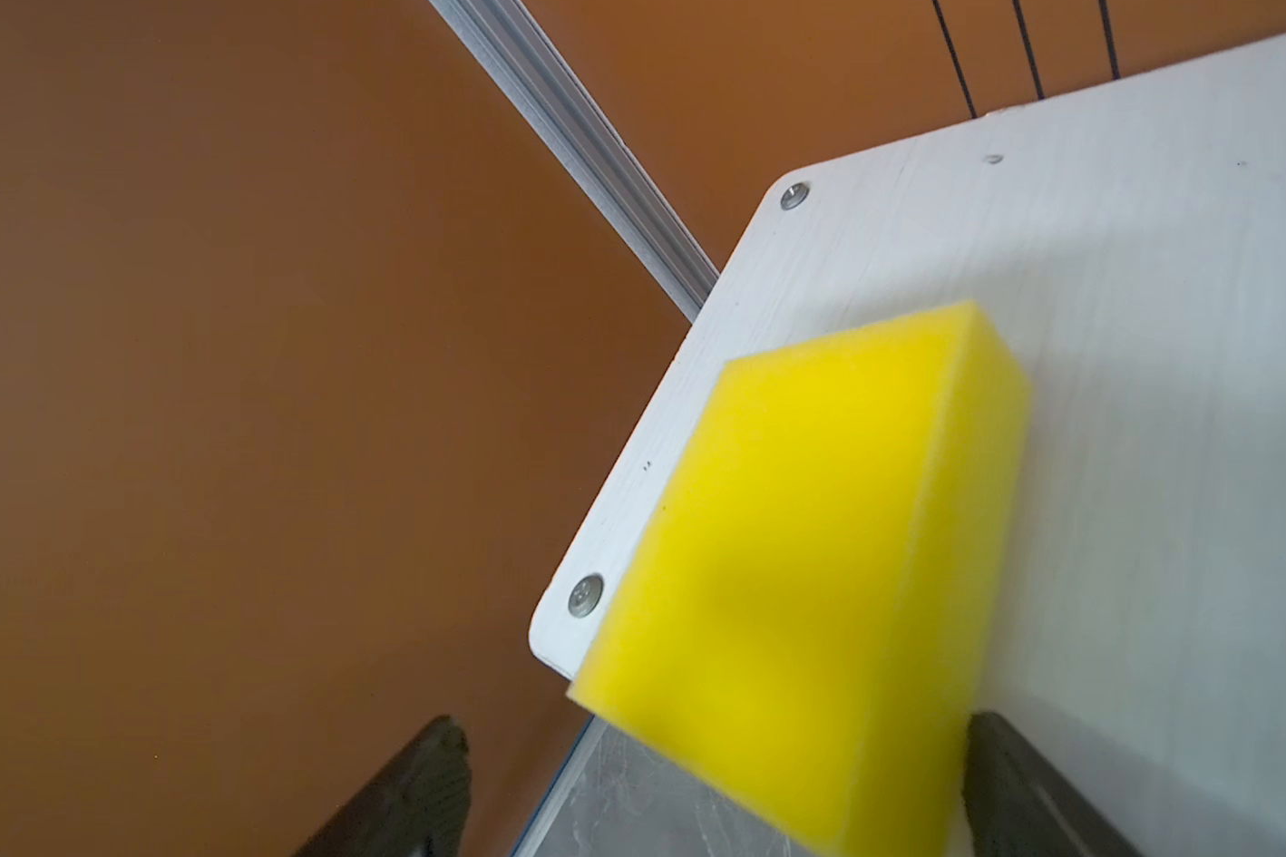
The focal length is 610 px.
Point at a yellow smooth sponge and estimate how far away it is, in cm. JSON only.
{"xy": [784, 654], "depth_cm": 10.2}
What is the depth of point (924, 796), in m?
0.094
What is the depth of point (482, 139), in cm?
51.9
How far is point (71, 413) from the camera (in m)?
0.382
